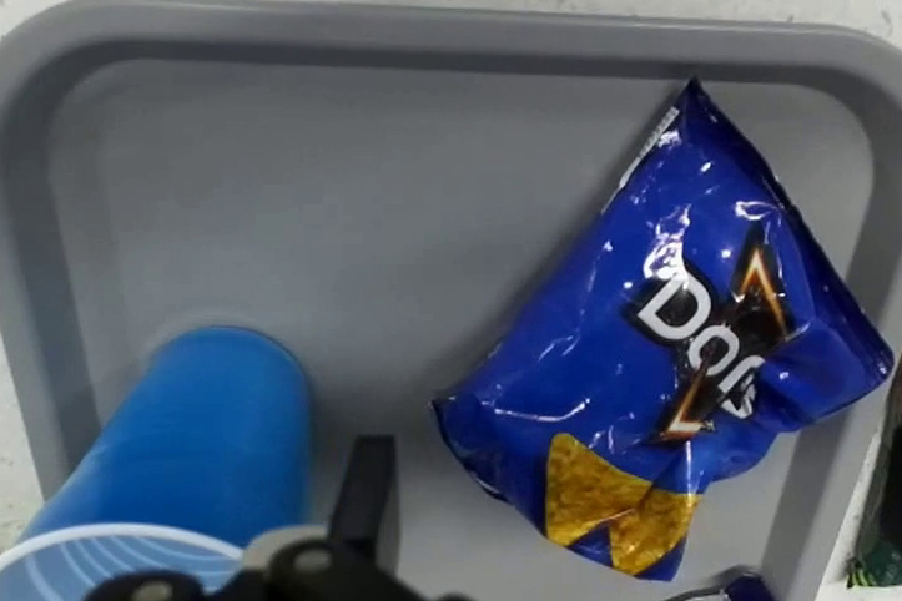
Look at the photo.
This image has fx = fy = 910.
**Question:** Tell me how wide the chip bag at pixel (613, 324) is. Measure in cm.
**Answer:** 13

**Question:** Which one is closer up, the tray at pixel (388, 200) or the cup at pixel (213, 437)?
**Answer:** cup

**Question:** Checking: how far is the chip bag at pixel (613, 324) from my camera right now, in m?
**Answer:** 0.28

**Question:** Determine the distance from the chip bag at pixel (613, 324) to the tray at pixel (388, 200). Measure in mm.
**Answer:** 84

